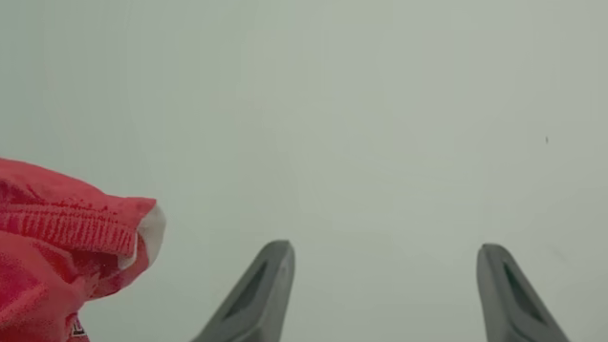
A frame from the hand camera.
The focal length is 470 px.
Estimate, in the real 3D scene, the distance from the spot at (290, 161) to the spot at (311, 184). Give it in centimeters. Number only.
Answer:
4.7
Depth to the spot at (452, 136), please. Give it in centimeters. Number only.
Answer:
65.1
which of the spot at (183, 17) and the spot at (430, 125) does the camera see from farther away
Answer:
spot at (183, 17)
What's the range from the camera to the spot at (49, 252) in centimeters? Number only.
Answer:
20.0
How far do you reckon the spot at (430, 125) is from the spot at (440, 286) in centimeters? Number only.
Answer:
24.2
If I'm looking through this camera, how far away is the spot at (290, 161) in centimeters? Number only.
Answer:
74.2
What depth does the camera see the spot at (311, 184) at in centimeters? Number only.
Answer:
73.5
